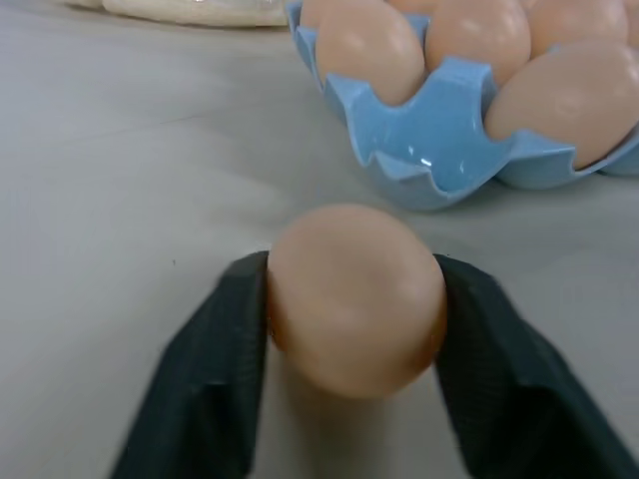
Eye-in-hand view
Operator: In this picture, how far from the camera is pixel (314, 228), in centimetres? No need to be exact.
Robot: 9
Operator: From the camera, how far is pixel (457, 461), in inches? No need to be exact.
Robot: 3
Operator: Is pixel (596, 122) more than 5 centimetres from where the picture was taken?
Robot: Yes
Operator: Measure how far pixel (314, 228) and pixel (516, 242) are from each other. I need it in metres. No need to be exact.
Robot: 0.08
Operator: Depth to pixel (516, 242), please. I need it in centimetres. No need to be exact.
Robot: 13
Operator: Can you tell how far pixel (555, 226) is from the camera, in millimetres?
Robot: 134
